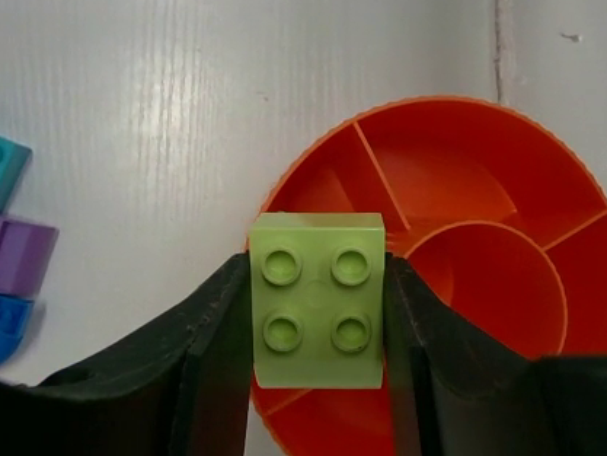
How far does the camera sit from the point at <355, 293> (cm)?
Close to 13.6 cm.

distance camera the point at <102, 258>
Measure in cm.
That's 27.5 cm.

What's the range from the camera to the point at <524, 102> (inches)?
Its depth is about 11.5 in.

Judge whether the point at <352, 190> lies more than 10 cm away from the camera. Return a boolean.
True

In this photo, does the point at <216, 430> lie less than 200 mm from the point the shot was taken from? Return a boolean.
True

